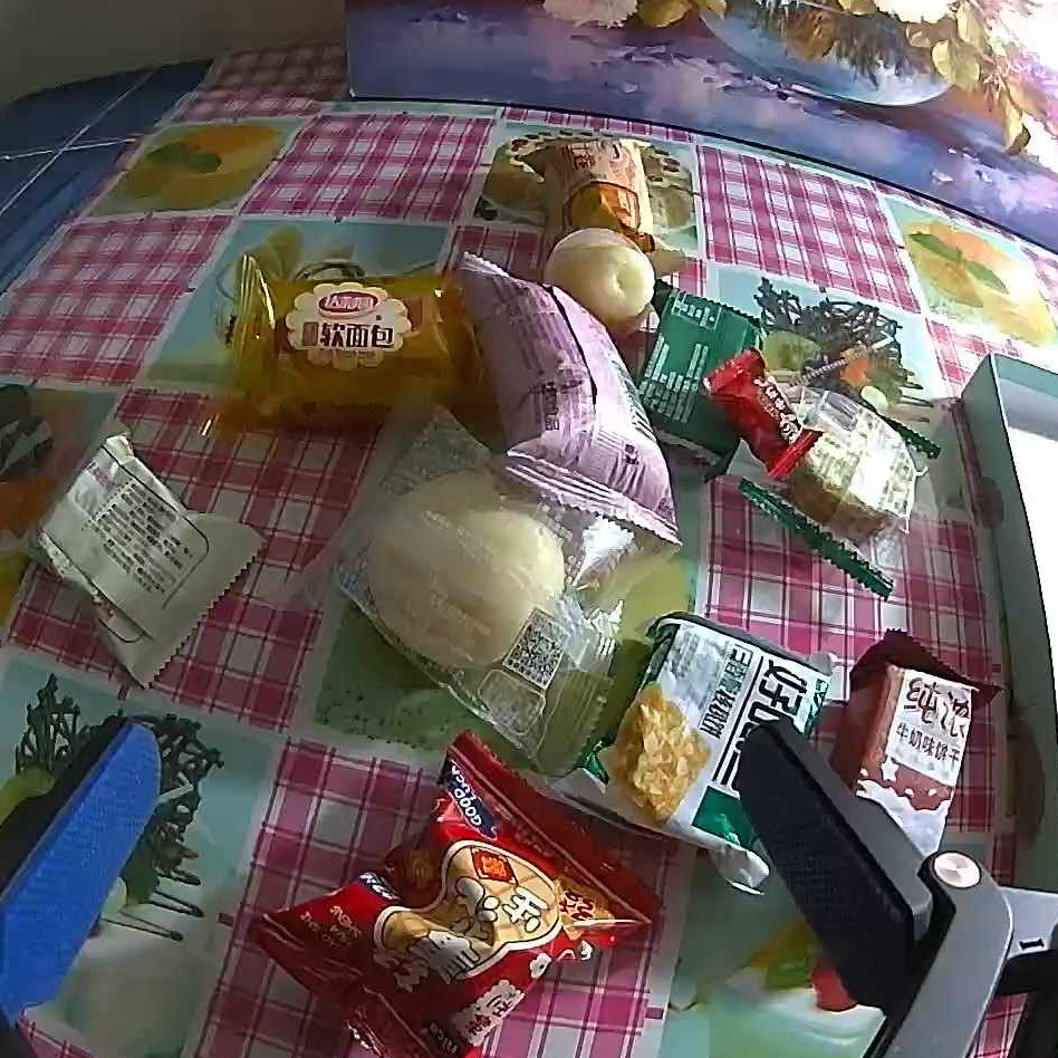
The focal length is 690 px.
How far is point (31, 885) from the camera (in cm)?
6.1
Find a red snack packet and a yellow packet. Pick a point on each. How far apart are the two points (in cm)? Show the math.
Red snack packet: at (432, 942), depth: about 13.2 cm
Yellow packet: at (320, 353), depth: about 22.1 cm
Difference in the image plane: about 15.5 cm
Depth difference = 22.1 - 13.2 = 8.9 cm
Straight-line distance = sqrt(difference in the image plane^2 + depth difference^2) = sqrt(15.5^2 + 8.9^2) = 17.9 cm
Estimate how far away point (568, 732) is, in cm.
18.1
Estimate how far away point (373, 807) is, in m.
0.19
